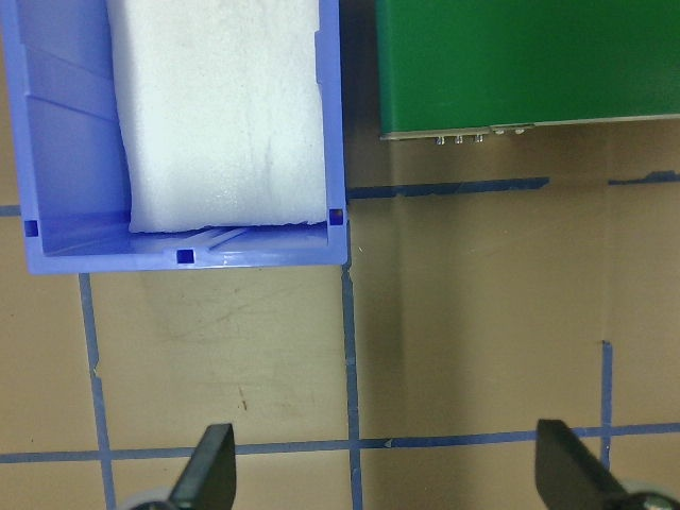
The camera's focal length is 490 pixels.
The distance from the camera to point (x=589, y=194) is 17 in.
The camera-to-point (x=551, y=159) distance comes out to 17 in.
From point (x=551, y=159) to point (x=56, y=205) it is 15 in.
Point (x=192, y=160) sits 16 in from the camera.
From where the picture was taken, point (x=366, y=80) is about 17 in away.
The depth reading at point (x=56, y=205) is 13 in.
